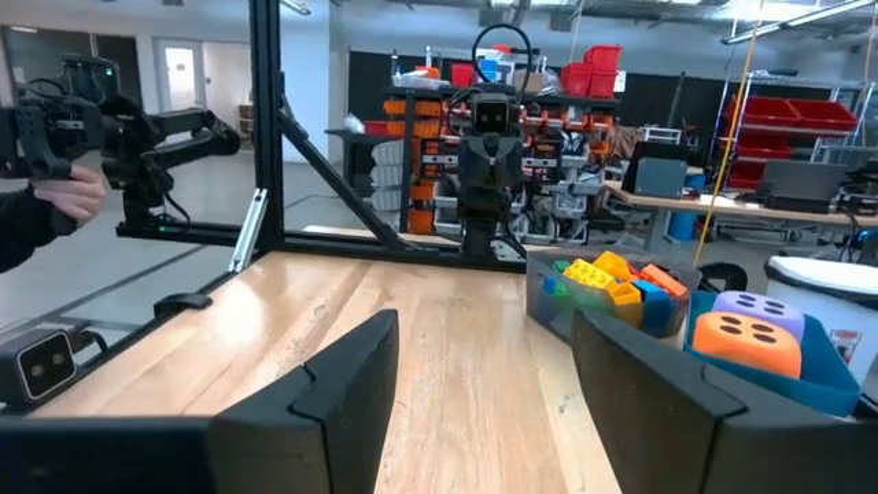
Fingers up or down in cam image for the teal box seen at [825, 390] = down
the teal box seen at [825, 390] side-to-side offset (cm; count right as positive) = 28.9
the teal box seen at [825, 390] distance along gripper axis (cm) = 19.0
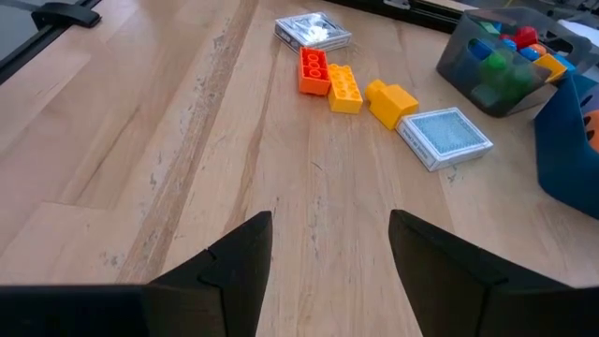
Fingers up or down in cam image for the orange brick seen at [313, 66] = up
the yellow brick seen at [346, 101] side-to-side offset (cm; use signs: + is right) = 3.9
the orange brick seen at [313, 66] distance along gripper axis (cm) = 27.3
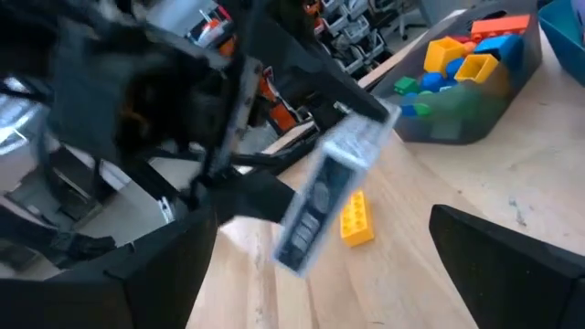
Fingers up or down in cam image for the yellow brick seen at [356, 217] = down
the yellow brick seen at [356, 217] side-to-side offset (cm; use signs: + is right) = 6.1
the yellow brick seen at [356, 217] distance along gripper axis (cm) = 20.2
